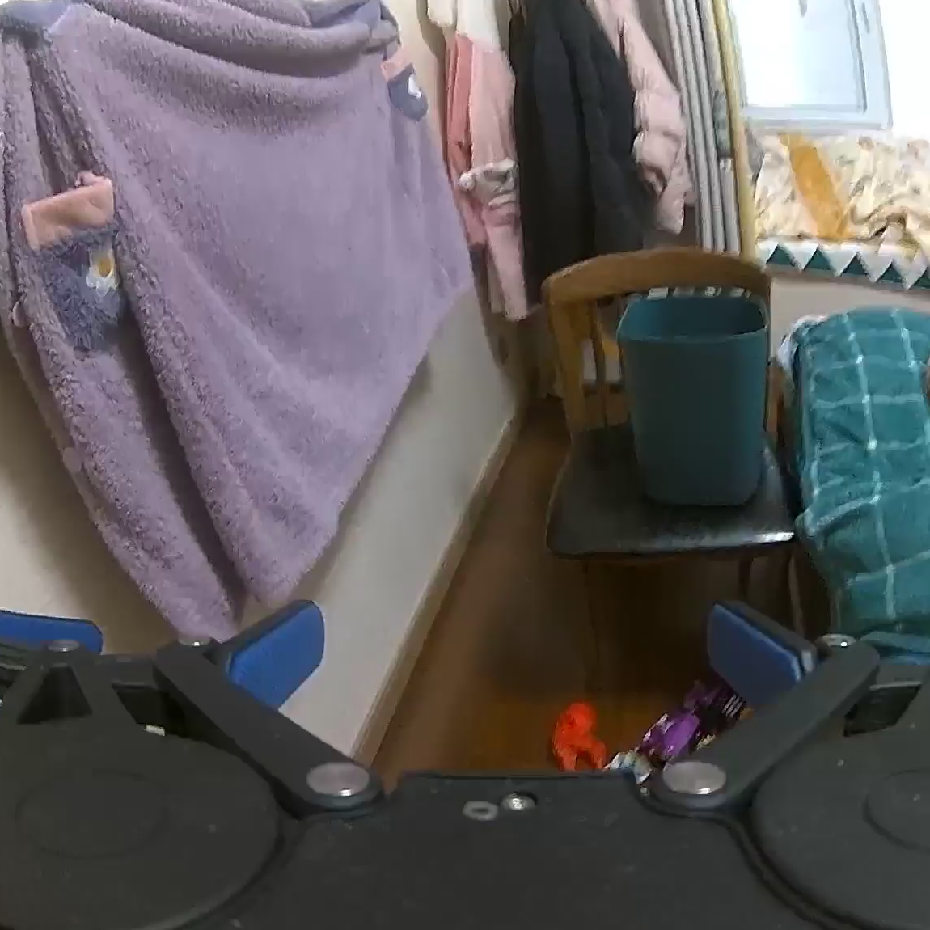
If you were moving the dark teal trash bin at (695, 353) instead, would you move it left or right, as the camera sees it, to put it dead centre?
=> Left
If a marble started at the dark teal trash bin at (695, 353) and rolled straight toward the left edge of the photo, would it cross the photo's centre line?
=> Yes
